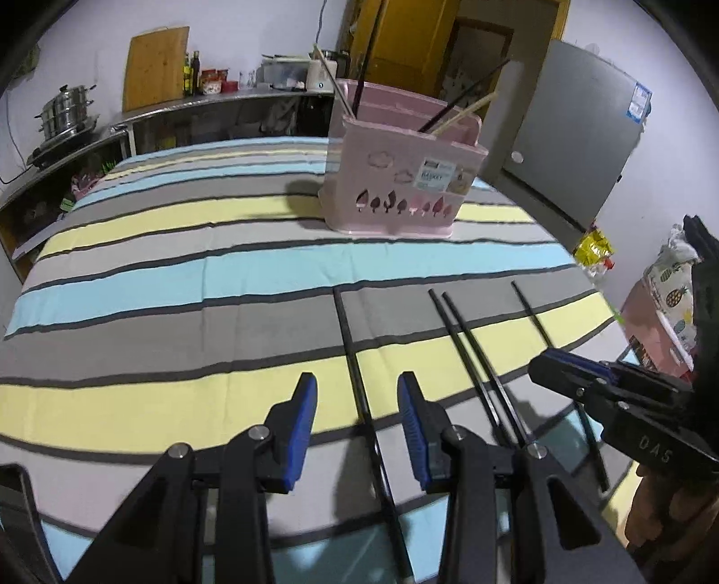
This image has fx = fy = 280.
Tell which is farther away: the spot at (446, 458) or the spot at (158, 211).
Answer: spot at (158, 211)
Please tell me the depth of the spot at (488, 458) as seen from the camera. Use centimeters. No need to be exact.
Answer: 6
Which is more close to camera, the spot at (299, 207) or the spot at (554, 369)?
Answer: spot at (554, 369)
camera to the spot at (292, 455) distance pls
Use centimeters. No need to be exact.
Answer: 7
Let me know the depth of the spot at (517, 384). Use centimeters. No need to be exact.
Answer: 18
